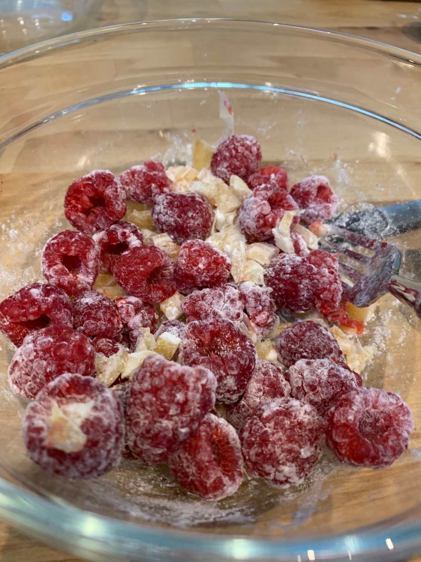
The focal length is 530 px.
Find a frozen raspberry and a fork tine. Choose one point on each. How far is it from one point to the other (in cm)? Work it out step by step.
Frozen raspberry: pixel (167, 406), depth ≈ 12.2 cm
Fork tine: pixel (355, 237), depth ≈ 18.5 cm
Offset across the image ≈ 7.4 cm
Depth offset = 18.5 − 12.2 = 6.3 cm
Straight-line distance = √(offset across the image² + depth offset²) = √(7.4² + 6.3²) = 9.7 cm
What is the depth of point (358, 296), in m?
0.173
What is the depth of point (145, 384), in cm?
12.4
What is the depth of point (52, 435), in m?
0.114
